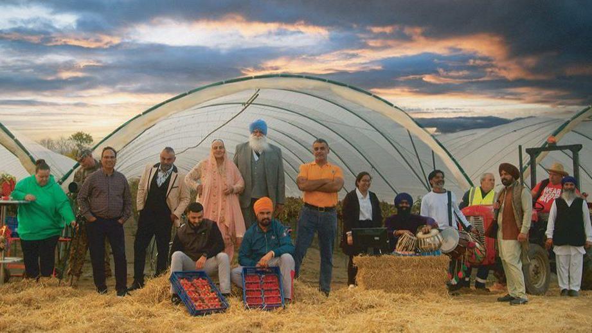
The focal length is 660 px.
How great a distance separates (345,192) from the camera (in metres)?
13.4

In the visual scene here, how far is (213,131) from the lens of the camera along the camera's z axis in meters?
12.6

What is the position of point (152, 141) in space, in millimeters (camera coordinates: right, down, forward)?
(-2865, -492, 13203)

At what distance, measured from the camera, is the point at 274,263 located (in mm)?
6020

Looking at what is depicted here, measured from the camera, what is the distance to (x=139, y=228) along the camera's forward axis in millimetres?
6609

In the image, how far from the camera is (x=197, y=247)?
6.01 m

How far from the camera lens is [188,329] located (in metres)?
5.02

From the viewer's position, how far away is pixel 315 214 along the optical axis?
6.48m

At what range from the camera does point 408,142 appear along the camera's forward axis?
10.6 metres

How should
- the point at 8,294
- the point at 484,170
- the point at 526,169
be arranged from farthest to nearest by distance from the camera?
1. the point at 484,170
2. the point at 526,169
3. the point at 8,294

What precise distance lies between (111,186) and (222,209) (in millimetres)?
1106

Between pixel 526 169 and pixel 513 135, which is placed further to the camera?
pixel 513 135

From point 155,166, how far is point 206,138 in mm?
6428

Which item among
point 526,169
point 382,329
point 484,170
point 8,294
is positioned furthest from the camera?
point 484,170

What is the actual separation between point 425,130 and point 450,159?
2.18 ft

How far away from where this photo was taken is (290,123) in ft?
39.0

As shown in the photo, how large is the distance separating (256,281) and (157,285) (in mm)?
909

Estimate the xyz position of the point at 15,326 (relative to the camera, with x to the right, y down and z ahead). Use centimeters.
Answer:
(-213, 121, 504)

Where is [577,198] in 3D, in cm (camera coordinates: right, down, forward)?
(317, 36, 746)

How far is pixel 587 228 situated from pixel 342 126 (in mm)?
4705

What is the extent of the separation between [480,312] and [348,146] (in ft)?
21.3

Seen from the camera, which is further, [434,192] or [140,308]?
[434,192]
